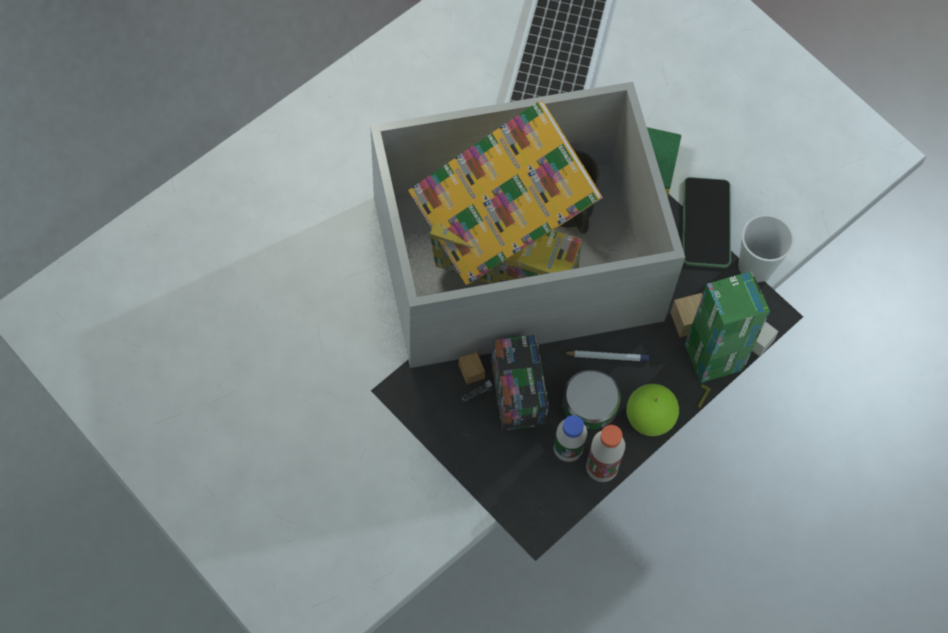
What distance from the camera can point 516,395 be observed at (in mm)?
2431

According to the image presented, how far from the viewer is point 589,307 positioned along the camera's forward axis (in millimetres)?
2466

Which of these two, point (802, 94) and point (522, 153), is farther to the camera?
point (802, 94)

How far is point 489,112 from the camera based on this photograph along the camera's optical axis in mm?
2467

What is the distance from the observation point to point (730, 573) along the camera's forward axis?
10.293 feet

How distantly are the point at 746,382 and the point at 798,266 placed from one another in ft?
2.305

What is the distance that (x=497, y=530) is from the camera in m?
3.158

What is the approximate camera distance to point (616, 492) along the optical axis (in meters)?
3.197

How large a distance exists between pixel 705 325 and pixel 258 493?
69.7 cm

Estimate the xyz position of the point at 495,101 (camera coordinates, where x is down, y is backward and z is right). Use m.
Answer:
(-0.353, -2.734, 0.036)

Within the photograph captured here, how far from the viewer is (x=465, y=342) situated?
2488 mm

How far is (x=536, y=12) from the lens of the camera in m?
2.788

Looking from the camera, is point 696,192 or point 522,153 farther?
point 696,192

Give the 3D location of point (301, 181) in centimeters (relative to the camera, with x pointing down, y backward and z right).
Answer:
(-21.6, -266.0, -27.6)

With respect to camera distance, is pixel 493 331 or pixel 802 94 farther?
pixel 802 94

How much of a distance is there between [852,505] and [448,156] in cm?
117.0

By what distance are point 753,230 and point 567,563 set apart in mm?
856
